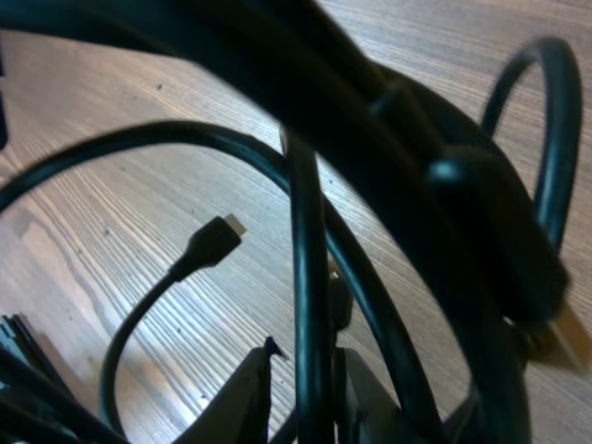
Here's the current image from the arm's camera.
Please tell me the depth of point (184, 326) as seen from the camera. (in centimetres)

41.4 centimetres

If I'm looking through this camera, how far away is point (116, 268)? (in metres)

0.476 metres

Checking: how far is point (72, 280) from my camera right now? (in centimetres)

51.5 centimetres

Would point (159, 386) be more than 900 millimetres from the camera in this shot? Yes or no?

no

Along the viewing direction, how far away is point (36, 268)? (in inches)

21.9 inches

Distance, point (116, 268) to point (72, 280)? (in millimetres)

86 millimetres

